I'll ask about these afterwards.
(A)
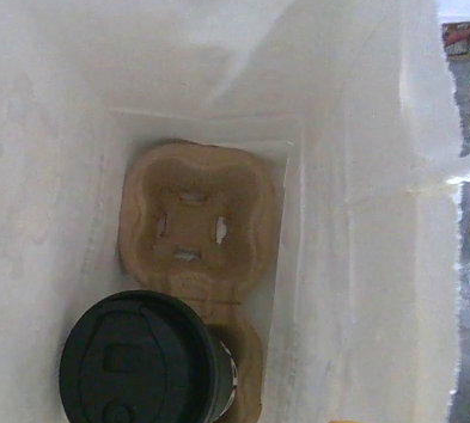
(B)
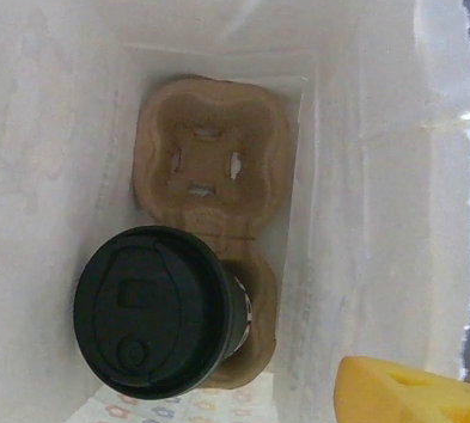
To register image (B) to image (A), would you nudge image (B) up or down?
Down

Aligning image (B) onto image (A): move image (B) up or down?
Down

